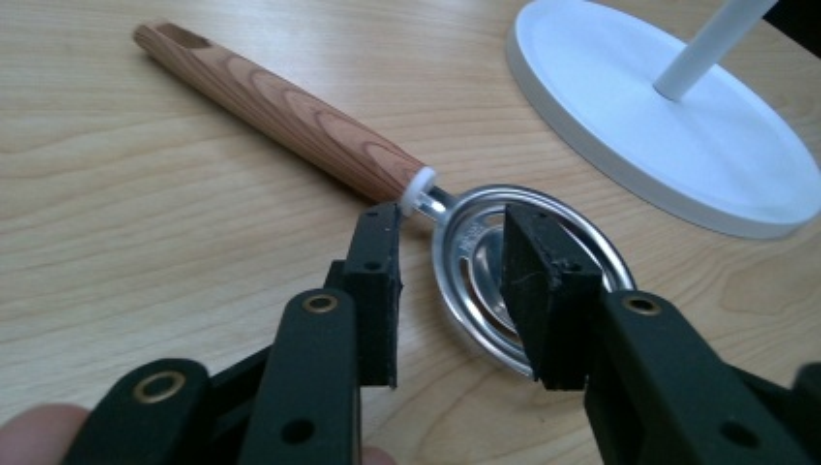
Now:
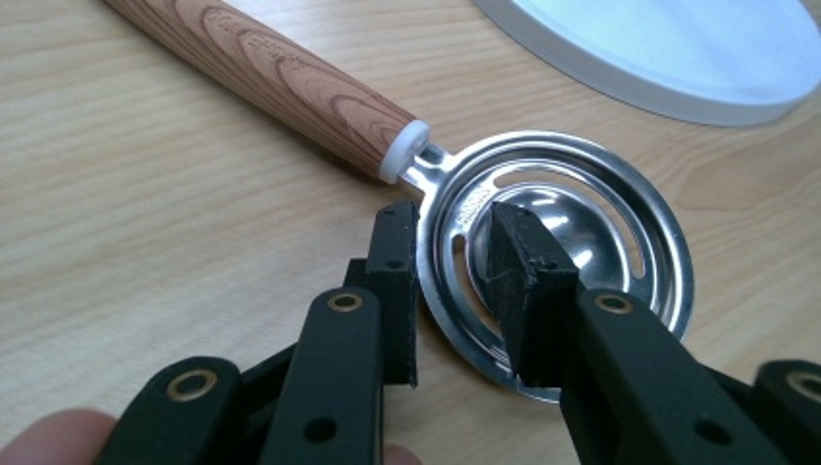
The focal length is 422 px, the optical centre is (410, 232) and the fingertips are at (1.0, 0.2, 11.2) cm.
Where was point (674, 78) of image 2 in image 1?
[709, 195]
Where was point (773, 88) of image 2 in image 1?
[786, 209]
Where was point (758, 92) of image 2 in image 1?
[774, 211]
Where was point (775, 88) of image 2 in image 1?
[787, 209]
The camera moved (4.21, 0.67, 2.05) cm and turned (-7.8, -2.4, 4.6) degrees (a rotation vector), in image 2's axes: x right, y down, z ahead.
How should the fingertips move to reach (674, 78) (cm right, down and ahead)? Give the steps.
Match in image 1: (709, 195)
Lens distortion: small
Without the rotation = (709, 195) rotated by (7.8, 2.4, -4.6) degrees = (738, 108)
Parallax in x = 738 − 674 = 64 px
Pixels from centre = 738 − 410 = 328 px
Depth = (focal length × move right − pixels from centre × move ahead) ÷ parallax = (422 × 4.21 − 328 × 2.05) ÷ 64 = (1776.62 − 672.4) ÷ 64 = 1104.22 ÷ 64 = 17.3 cm
Right of the camera ≈ 11.0 cm
Down from the camera ≈ -6.4 cm
From the fingertips = (right, down, depth) − fingertips = (11.0, -6.4, 17.3) − (1.0, 0.2, 11.2) = (10.0, -6.6, 6.1) cm
Between the fingers? no
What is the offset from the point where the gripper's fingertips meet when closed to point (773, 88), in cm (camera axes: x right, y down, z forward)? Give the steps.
Match in image 1: (786, 209)
Lens distortion: small
Without the rotation = (786, 209) rotated by (7.8, 2.4, -4.6) degrees = (822, 115)
Parallax in x = 822 − 773 = 49 px
Pixels from centre = 822 − 410 = 412 px
Depth = (focal length × move right − pixels from centre × move ahead) ÷ parallax = (422 × 4.21 − 412 × 2.05) ÷ 49 = (1776.62 − 844.6) ÷ 49 = 932.02 ÷ 49 = 19.0 cm
Right of the camera ≈ 16.5 cm
Down from the camera ≈ -6.6 cm
From the fingertips = (right, down, depth) − fingertips = (16.5, -6.6, 19.0) − (1.0, 0.2, 11.2) = (15.5, -6.8, 7.8) cm
Between the fingers? no
